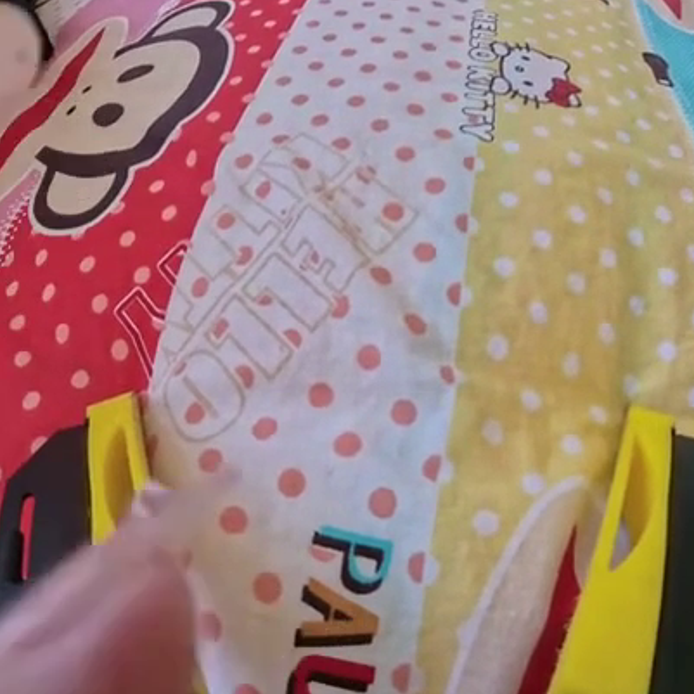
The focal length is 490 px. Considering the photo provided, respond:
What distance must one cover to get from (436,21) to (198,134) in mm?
149

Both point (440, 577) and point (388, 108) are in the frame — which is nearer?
point (440, 577)

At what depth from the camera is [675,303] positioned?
0.488 feet

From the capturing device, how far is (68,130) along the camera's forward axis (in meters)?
0.240

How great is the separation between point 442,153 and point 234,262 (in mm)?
93

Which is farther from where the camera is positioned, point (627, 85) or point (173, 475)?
point (627, 85)

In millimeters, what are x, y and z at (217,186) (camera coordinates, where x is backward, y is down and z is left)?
(-195, -67, 54)

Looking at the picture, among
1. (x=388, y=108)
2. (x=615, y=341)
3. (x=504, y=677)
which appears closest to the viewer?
(x=504, y=677)

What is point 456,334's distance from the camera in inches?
5.94

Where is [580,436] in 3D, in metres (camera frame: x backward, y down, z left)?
(-0.131, 0.025, -0.068)

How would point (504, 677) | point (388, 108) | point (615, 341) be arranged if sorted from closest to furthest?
point (504, 677), point (615, 341), point (388, 108)

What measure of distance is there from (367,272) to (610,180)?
109mm

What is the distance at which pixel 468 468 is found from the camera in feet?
0.430

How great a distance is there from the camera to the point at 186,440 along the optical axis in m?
0.145

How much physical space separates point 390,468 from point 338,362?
0.037 m

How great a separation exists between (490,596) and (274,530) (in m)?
0.062

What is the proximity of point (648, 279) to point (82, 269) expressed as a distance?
218 millimetres

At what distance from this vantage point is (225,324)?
0.537ft

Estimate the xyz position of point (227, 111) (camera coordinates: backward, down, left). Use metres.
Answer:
(-0.219, -0.113, 0.058)

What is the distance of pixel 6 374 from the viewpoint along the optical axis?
166 mm

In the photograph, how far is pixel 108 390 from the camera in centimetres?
15.5

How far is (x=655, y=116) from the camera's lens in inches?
7.76

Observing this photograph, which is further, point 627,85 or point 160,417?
point 627,85
